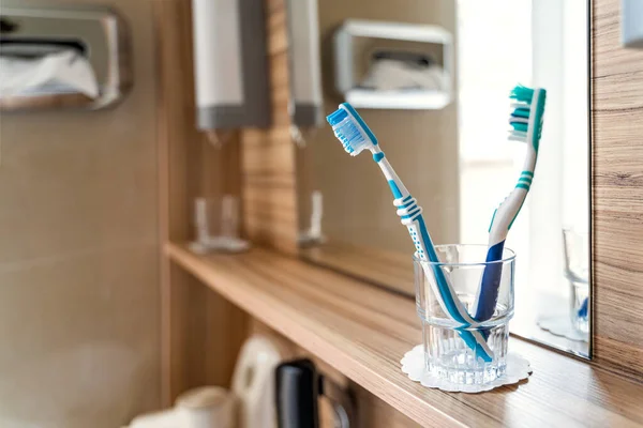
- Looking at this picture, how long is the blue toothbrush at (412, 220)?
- 193 mm
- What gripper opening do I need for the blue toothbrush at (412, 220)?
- 13 mm
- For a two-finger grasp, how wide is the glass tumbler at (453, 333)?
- 61 mm
